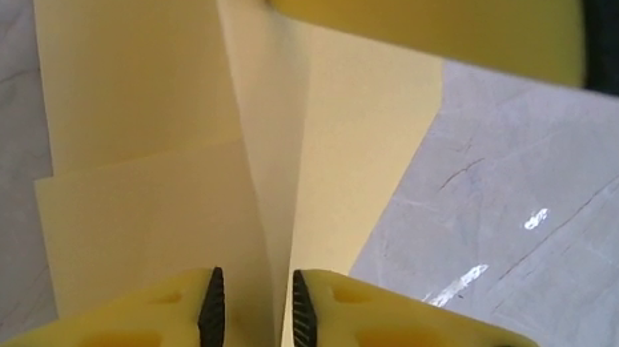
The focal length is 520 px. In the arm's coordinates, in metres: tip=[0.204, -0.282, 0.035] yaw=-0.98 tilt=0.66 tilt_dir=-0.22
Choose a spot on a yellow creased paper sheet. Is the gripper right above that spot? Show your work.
Yellow creased paper sheet: pixel (229, 136)
Going straight down, the gripper lands at: (215, 268)
Offset right in the image ~ 0.004 m
Offset up in the image ~ 0.027 m
Image right, in the arm's axes = (cos(yaw), sin(yaw)) = (cos(-0.98), sin(-0.98)) = (0.557, -0.830)
Image up, in the arm's axes = (-sin(yaw), cos(yaw)) = (0.830, 0.557)
Move = offset right * image right + offset up * image up = 0.004 * (0.557, -0.830) + 0.027 * (0.830, 0.557) = (0.025, 0.012) m
Target = tip + move = (0.204, -0.282) + (0.025, 0.012) = (0.229, -0.270) m
Distance to move = sqrt(0.025**2 + 0.012**2) = 0.028 m
Lined up (within 0.02 m)? 0.028 >= 0.02, so no
